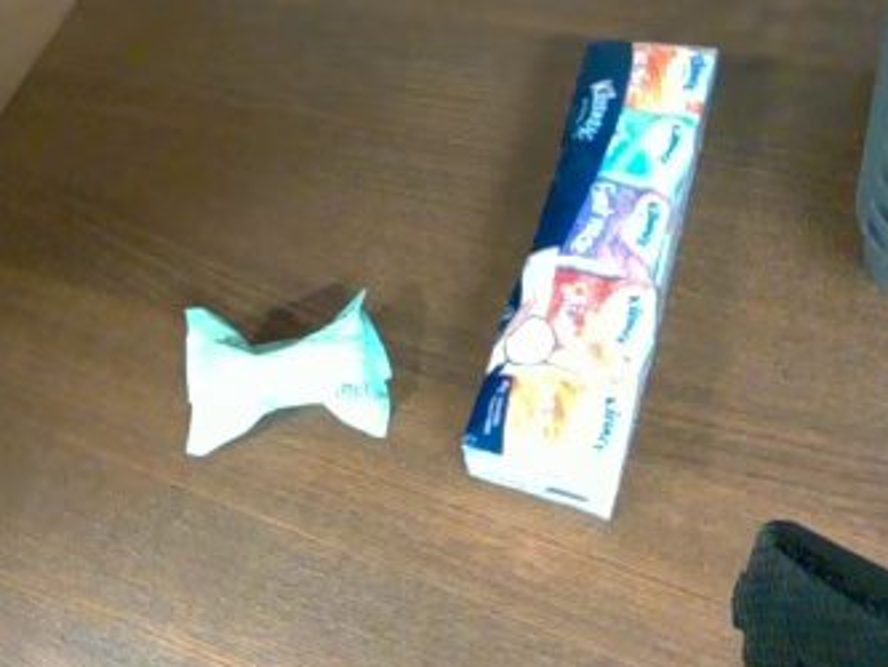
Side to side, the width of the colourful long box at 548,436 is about 68 mm.
